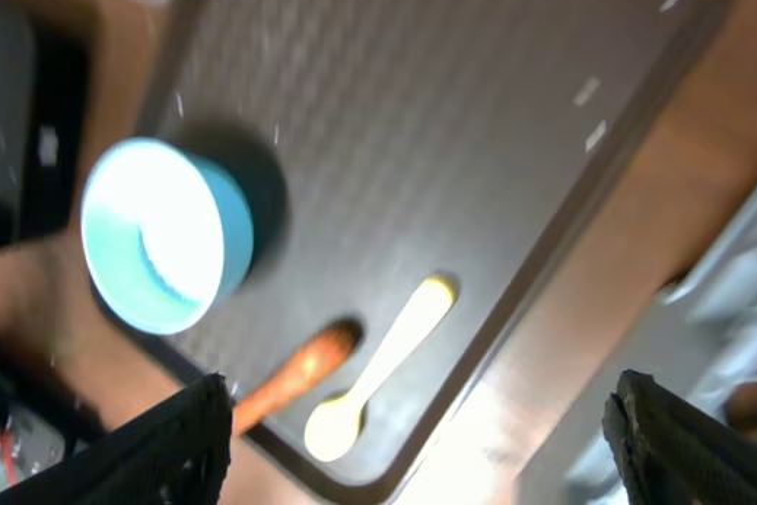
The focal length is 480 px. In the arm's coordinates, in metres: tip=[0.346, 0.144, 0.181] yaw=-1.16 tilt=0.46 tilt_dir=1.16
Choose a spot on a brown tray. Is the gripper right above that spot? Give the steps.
Brown tray: at (403, 86)
Going straight down, the gripper lands at: (518, 270)
Error right in the picture ≈ -0.070 m
Error up in the picture ≈ 0.107 m
Picture right, in the arm's axes = (cos(yaw), sin(yaw)) = (cos(-1.16), sin(-1.16)) = (0.399, -0.917)
Picture up, in the arm's axes = (-sin(yaw), cos(yaw)) = (0.917, 0.399)
Move = error right · picture right + error up · picture up = -0.070 · (0.399, -0.917) + 0.107 · (0.917, 0.399) = (0.070, 0.107) m
Goal = tip + move = (0.346, 0.144) + (0.070, 0.107) = (0.416, 0.251) m
Length of the move = √(0.070² + 0.107²) = 0.128 m
Lined up (within 0.02 m)? 0.128 ≥ 0.02, so no
